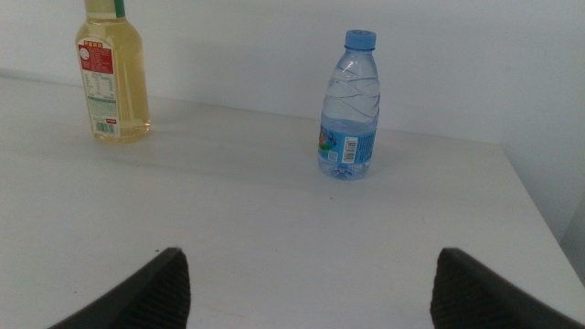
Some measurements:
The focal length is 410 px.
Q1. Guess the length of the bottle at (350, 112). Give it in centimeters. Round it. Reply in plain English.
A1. My estimate is 17 cm.

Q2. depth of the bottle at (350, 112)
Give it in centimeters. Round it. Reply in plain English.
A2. Roughly 45 cm from the viewpoint.

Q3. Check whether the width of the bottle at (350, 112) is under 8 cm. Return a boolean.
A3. True

